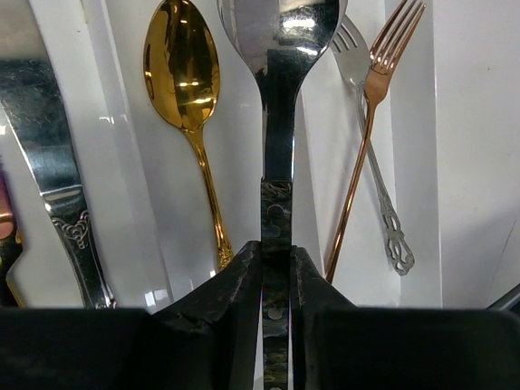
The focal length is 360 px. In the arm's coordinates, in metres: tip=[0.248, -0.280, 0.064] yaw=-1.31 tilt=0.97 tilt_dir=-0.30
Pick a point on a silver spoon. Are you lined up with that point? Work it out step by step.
Silver spoon: at (281, 33)
Going straight down, the gripper lands at: (225, 237)
Gap right in the picture: about -0.016 m (as if seen from straight overhead; perspective puts the point's pixel right of the landing spot)
Gap up in the picture: about 0.078 m
Picture right, in the arm's axes = (cos(yaw), sin(yaw)) = (cos(-1.31), sin(-1.31)) = (0.258, -0.966)
Picture up, in the arm's axes = (-sin(yaw), cos(yaw)) = (0.966, 0.258)
Move = gap right * picture right + gap up * picture up = -0.016 * (0.258, -0.966) + 0.078 * (0.966, 0.258) = (0.071, 0.036) m
New position = tip + move = (0.248, -0.280) + (0.071, 0.036) = (0.319, -0.244) m
Length of the move = sqrt(0.071^2 + 0.036^2) = 0.080 m
Lined up (within 0.02 m)? 0.080 >= 0.02, so no
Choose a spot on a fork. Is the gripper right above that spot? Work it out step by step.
Fork: at (387, 49)
Going straight down, the gripper lands at: (225, 237)
Gap right in the picture: about 0.094 m
Gap up in the picture: about 0.107 m
Picture right, in the arm's axes = (cos(yaw), sin(yaw)) = (cos(-1.31), sin(-1.31)) = (0.258, -0.966)
Picture up, in the arm's axes = (-sin(yaw), cos(yaw)) = (0.966, 0.258)
Move = gap right * picture right + gap up * picture up = 0.094 * (0.258, -0.966) + 0.107 * (0.966, 0.258) = (0.128, -0.063) m
New position = tip + move = (0.248, -0.280) + (0.128, -0.063) = (0.376, -0.343) m
Length of the move = sqrt(0.128^2 + (-0.063)^2) = 0.143 m
Lined up (within 0.02 m)? 0.143 >= 0.02, so no
